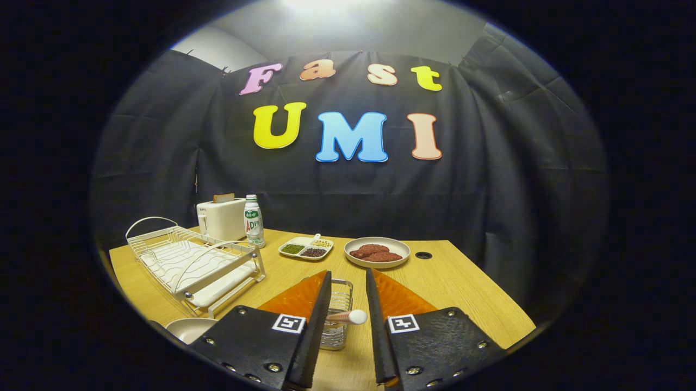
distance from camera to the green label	50.0 cm
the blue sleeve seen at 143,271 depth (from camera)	no blue sleeve visible
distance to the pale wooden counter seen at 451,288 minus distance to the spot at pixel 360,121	-48.5 cm
